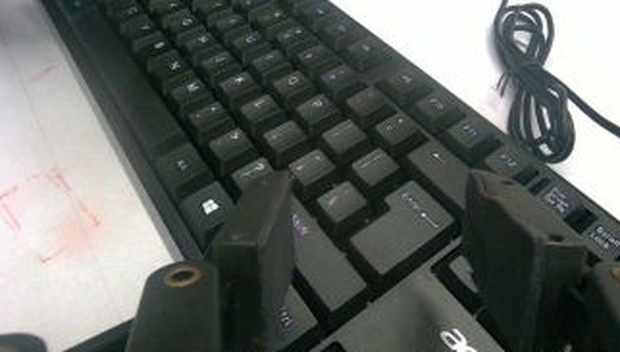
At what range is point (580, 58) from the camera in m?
0.22

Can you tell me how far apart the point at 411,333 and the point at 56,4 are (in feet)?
0.83

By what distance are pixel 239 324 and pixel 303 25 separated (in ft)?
0.58

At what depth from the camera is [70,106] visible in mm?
214

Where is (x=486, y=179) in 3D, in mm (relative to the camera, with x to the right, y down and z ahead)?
(39, 1, 91)

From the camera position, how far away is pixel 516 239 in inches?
2.92

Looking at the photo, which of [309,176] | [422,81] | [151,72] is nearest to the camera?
[309,176]

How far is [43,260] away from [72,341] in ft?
0.12

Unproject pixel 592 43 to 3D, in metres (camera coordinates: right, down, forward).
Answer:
(0.163, -0.077, 0.229)

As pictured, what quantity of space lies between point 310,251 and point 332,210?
0.054 ft

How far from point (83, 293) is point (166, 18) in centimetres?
14.1

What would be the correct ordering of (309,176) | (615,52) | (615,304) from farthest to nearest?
(615,52), (309,176), (615,304)

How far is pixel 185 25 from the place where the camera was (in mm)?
216

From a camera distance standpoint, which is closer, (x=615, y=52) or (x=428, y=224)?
(x=428, y=224)

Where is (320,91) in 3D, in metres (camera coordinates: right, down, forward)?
(0.005, -0.038, 0.187)

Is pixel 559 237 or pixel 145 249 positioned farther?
pixel 145 249

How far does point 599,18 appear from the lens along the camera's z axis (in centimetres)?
24.4

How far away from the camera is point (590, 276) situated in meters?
0.07

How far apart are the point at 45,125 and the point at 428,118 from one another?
178mm

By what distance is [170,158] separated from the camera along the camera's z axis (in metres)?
0.17

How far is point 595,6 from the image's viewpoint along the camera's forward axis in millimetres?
251

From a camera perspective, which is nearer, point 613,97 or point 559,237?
point 559,237

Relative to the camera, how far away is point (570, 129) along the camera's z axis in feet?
0.52
